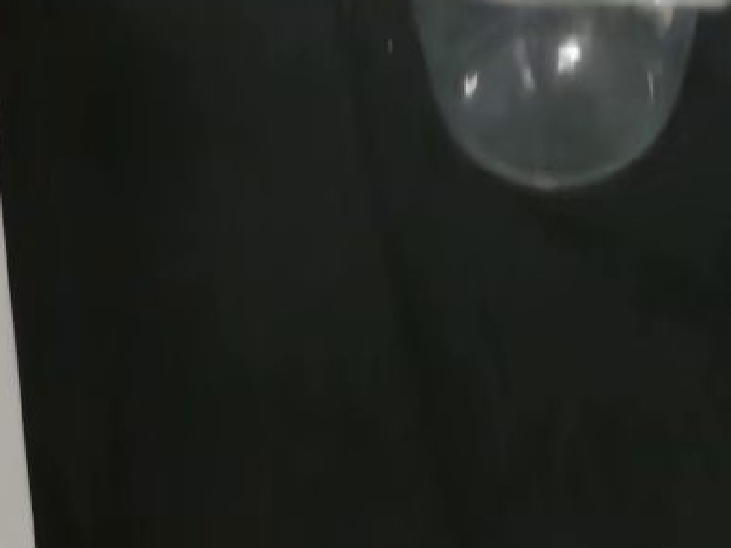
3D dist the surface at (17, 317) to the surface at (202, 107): 59 mm
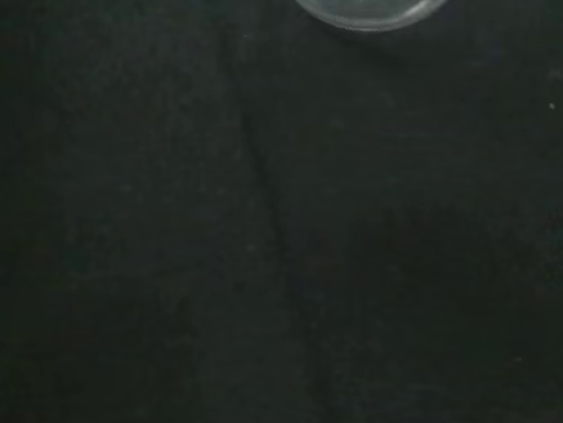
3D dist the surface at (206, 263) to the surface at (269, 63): 49 mm
